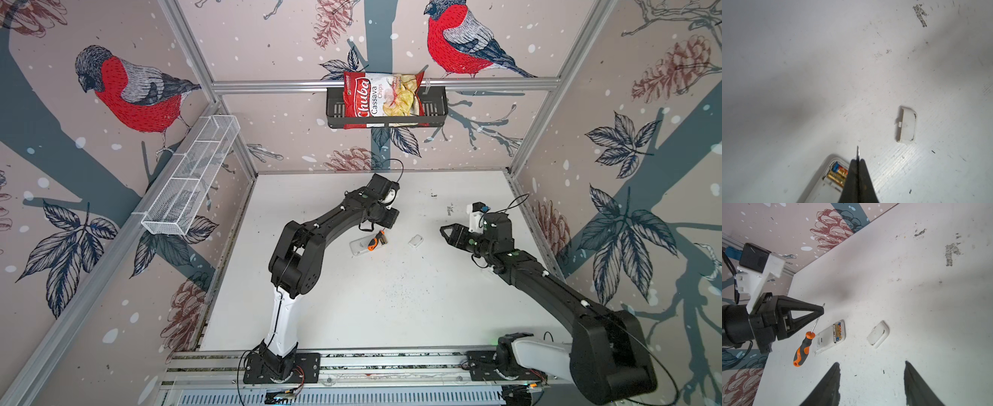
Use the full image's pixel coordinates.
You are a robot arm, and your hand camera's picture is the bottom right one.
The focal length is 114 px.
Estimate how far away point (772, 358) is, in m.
0.549
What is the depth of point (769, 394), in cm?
45.7
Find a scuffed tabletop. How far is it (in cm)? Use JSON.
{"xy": [921, 291], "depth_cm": 22.5}
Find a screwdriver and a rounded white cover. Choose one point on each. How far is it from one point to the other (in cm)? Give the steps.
Screwdriver: pixel (803, 349), depth: about 25.0 cm
Rounded white cover: pixel (878, 334), depth: about 24.1 cm
Gap across the image: about 16.6 cm
Depth gap = 25.0 - 24.1 = 0.9 cm
Distance = sqrt(gap across the image^2 + depth gap^2) = sqrt(16.6^2 + 0.9^2) = 16.6 cm
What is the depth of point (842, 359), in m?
0.288
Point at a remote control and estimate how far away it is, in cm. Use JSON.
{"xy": [826, 339], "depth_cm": 32.5}
